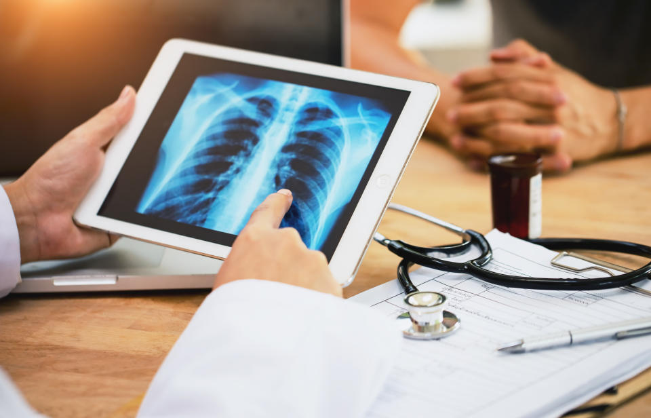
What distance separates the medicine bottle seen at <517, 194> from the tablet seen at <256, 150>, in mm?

217 mm

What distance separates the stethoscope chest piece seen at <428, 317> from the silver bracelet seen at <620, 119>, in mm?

491 mm

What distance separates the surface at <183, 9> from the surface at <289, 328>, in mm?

384 mm

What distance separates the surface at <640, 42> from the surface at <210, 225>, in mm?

852 mm

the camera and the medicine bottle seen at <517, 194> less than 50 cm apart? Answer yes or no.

no

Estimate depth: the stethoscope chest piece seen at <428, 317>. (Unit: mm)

573 mm

